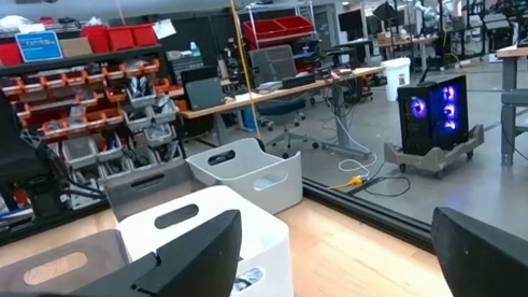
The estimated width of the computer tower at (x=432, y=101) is 2 feet.
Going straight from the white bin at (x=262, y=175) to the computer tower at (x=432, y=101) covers 7 feet.
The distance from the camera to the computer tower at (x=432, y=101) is 8 feet.
